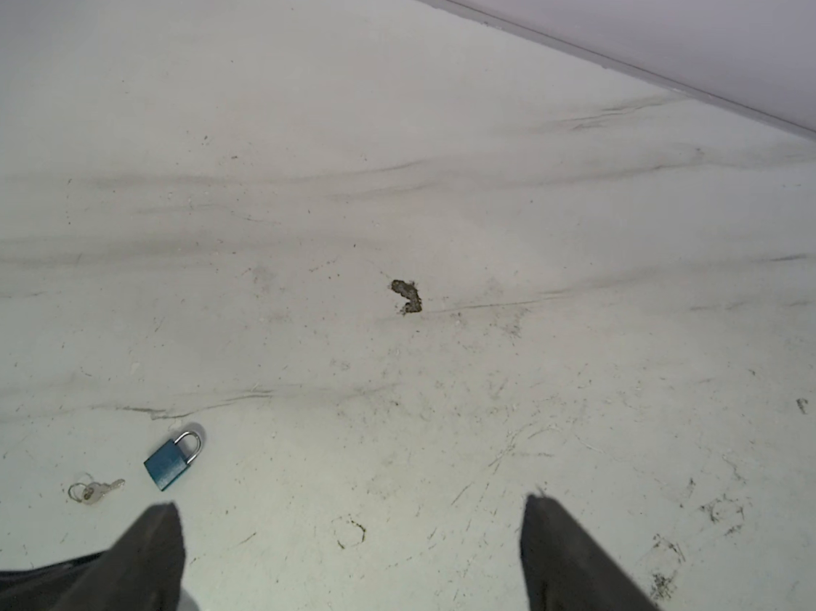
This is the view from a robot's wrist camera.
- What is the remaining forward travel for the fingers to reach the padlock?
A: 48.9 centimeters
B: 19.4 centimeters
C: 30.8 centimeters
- B
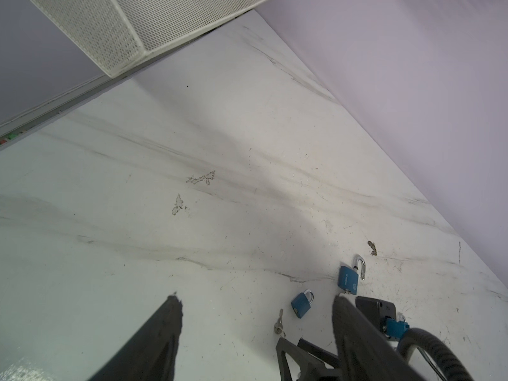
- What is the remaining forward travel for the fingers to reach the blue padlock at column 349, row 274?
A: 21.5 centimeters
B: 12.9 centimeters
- A
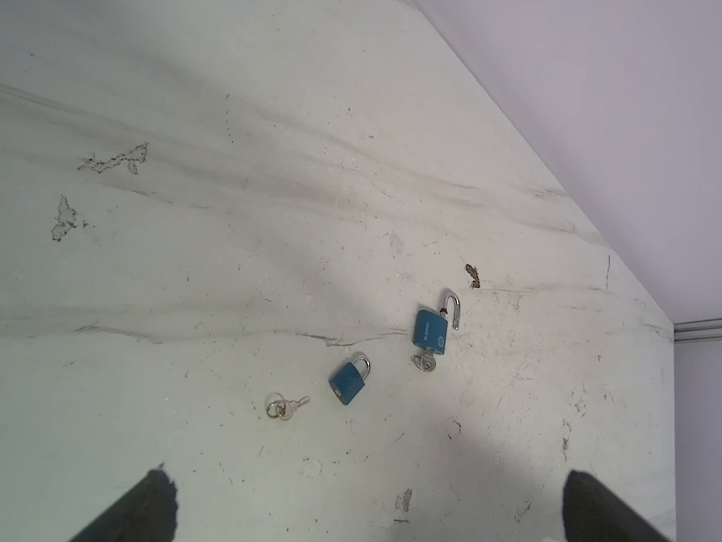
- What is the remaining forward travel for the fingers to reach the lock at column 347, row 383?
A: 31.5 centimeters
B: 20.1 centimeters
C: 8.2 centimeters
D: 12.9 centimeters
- B
